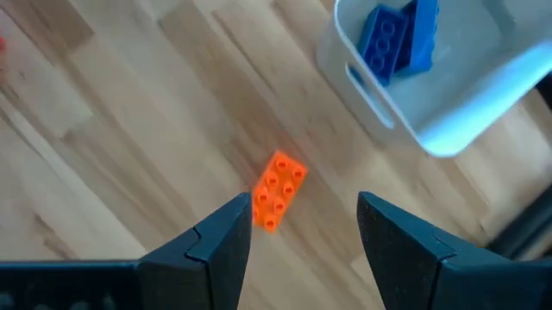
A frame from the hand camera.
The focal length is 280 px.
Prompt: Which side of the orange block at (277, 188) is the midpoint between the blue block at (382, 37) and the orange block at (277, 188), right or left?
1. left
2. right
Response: 2

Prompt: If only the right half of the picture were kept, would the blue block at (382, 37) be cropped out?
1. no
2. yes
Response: 1

